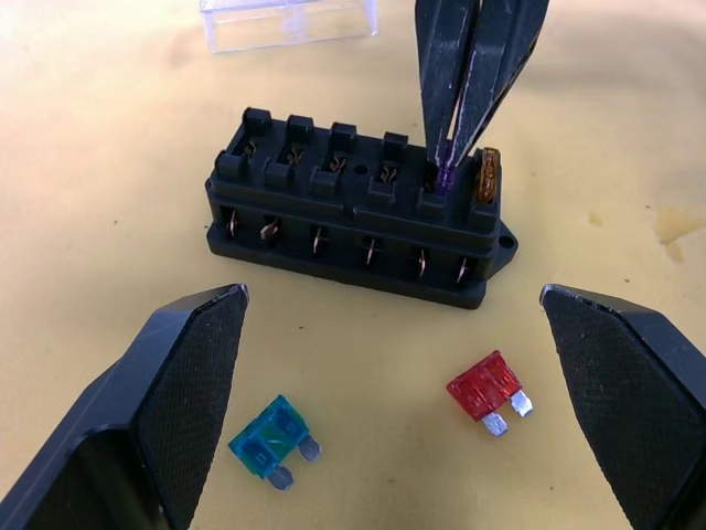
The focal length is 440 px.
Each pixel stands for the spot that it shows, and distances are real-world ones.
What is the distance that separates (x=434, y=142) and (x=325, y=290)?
0.200 feet

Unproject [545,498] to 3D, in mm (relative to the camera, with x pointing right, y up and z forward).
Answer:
(49, -59, 108)

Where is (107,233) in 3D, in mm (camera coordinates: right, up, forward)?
(-94, 11, 169)

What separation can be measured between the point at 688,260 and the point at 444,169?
0.098m

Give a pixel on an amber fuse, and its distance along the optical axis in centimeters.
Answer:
[489, 177], 13.2 centimeters

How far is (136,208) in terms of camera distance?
17.7cm

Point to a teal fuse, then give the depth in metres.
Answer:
(268, 440), 0.117 metres

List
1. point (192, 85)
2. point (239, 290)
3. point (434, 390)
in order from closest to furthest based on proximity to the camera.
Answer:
1. point (239, 290)
2. point (434, 390)
3. point (192, 85)

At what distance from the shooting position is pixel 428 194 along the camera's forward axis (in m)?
0.133

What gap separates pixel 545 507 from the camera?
0.352 ft

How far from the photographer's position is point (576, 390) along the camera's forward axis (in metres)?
0.087

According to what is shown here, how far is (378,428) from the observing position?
12.2 centimetres

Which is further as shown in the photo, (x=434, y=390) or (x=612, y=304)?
(x=434, y=390)

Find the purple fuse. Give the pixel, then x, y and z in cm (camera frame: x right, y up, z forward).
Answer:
[447,177], at (2.8, 2.5, 12.8)

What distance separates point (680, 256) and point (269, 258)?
14.4cm

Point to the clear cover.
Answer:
(289, 22)

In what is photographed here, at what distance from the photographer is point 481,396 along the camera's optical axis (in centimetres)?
12.3

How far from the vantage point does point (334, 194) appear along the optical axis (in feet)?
0.452

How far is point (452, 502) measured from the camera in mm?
110

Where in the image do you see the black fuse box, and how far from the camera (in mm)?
(353, 216), 139 mm

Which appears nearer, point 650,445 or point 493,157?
point 650,445

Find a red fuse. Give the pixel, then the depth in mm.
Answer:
(487, 388), 125 mm
